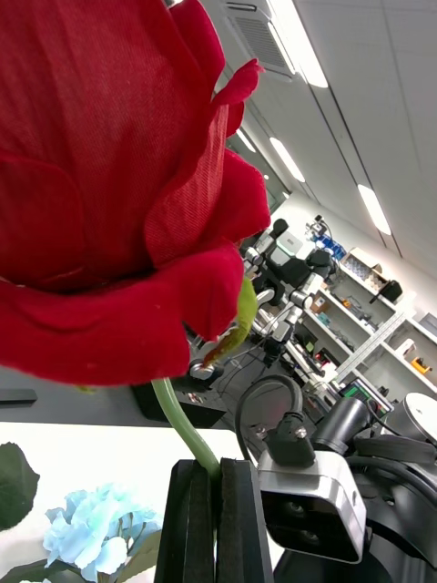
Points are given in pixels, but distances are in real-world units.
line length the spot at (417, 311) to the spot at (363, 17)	4.27 metres.
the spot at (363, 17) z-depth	2.72 metres.
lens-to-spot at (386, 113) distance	3.42 metres.
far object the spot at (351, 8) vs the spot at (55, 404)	The spot at (351, 8).
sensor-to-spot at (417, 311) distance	5.58 metres.
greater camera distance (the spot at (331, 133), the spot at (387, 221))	The spot at (387, 221).
